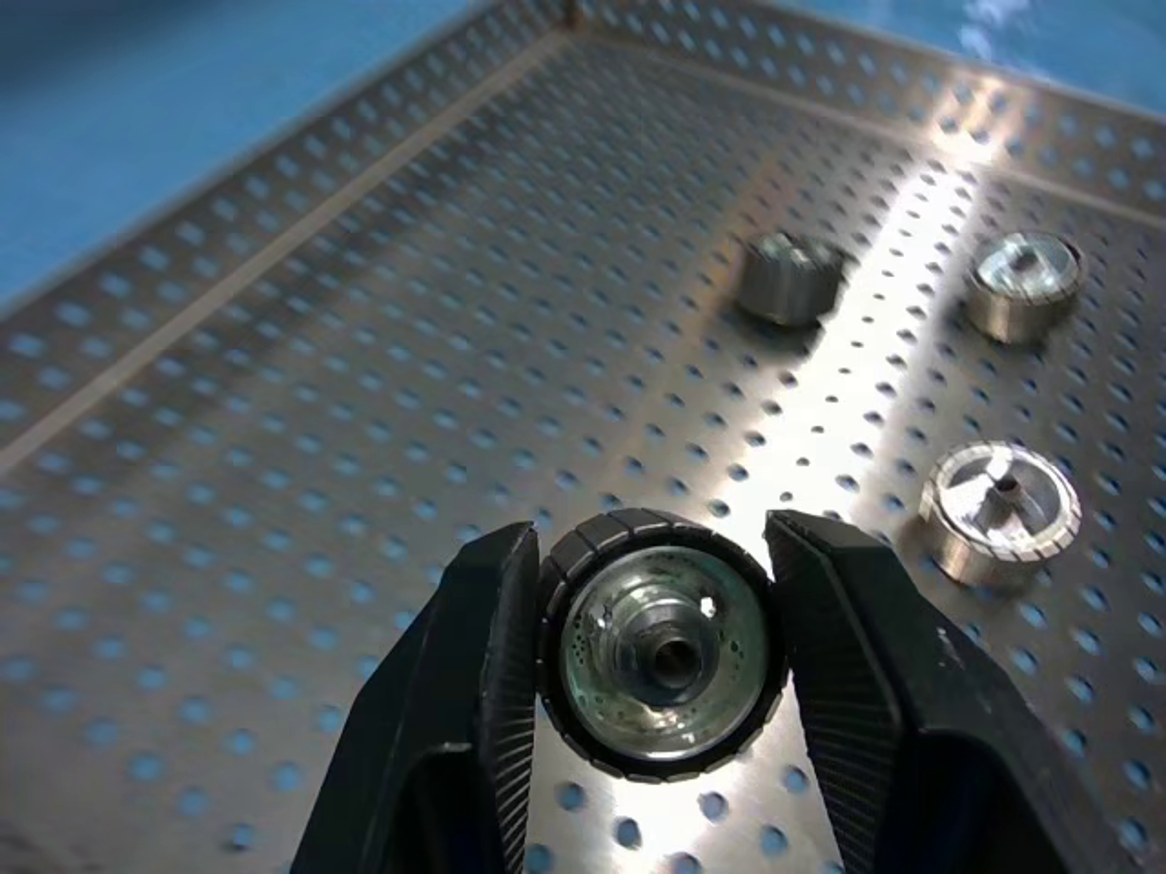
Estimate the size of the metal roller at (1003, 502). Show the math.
Real size ≈ 4.4 cm
Endpoints: (935, 560), (1049, 465)
Size in pixels = √((1049 - 935)² + (560 - 465)²) = 148 px
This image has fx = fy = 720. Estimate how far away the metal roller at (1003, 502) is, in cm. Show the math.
Distance = focal length · real size / size in pixels = 720 · 4.4 / 148 = 21.4 cm
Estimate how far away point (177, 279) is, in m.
0.283
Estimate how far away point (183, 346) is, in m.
0.274
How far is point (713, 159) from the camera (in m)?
0.368
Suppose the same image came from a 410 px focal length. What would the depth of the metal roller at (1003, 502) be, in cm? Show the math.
Distance = focal length · real size / size in pixels = 410 · 4.4 / 148 = 12.2 cm
